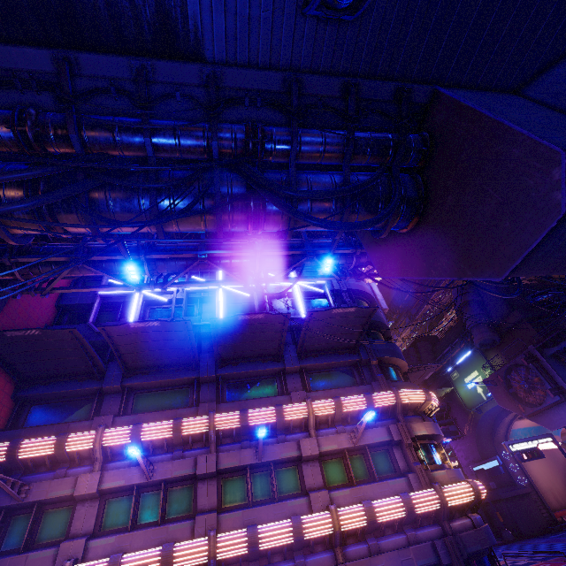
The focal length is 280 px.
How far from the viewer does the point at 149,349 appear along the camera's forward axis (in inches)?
591

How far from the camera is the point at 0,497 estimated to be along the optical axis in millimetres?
11758

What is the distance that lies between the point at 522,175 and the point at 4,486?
1917 cm

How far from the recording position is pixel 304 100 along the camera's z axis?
7438mm

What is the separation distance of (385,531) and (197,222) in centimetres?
1541

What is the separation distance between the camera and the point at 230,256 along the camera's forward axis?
13430mm

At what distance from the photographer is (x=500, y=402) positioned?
2898 cm

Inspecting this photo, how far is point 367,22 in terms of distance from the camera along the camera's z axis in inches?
265

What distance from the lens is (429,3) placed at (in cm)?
668

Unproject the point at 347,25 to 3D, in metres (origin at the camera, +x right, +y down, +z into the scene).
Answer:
(1.52, -6.12, 6.71)

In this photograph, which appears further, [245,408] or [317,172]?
[245,408]

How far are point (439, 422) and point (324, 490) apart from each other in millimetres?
36074

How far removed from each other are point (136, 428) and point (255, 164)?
43.1 feet

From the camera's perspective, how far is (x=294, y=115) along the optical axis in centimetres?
700

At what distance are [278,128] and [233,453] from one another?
46.1ft

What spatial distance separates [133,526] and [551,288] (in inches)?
1823

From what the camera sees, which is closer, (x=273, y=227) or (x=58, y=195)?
(x=58, y=195)

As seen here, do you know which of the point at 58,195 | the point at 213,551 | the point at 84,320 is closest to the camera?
the point at 58,195

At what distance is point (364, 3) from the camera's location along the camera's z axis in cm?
556

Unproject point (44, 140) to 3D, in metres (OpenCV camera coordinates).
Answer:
(-5.29, -3.17, 6.28)

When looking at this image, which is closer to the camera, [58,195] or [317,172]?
[58,195]

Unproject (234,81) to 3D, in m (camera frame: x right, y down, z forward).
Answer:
(-1.16, -4.86, 6.83)

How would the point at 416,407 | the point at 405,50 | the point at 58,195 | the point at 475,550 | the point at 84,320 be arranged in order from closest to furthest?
1. the point at 58,195
2. the point at 405,50
3. the point at 475,550
4. the point at 416,407
5. the point at 84,320
